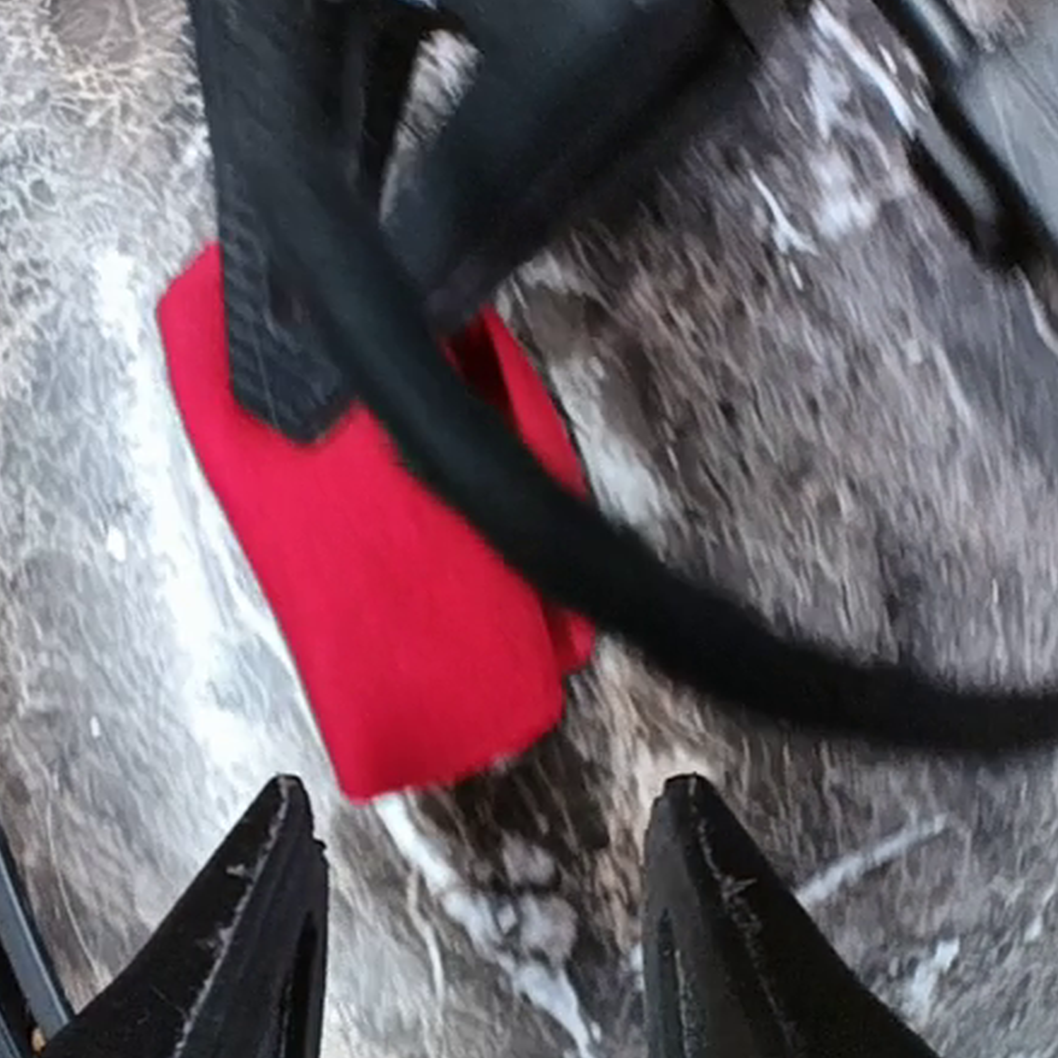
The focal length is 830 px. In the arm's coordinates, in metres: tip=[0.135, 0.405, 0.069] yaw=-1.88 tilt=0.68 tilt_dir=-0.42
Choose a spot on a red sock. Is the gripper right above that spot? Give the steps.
Red sock: pixel (432, 659)
Where the gripper would land: (471, 751)
Error right in the image ~ -0.005 m
Error up in the image ~ 0.013 m
Image right, in the arm's axes = (cos(yaw), sin(yaw)) = (cos(-1.88), sin(-1.88)) = (-0.304, -0.953)
Image up, in the arm's axes = (-sin(yaw), cos(yaw)) = (0.953, -0.304)
Move = error right * image right + error up * image up = -0.005 * (-0.304, -0.953) + 0.013 * (0.953, -0.304) = (0.014, 0.001) m
Goal = tip + move = (0.135, 0.405) + (0.014, 0.001) = (0.149, 0.406) m
Distance to move = sqrt(0.014**2 + 0.001**2) = 0.014 m
Lined up (within 0.02 m)? 0.014 < 0.02, so yes
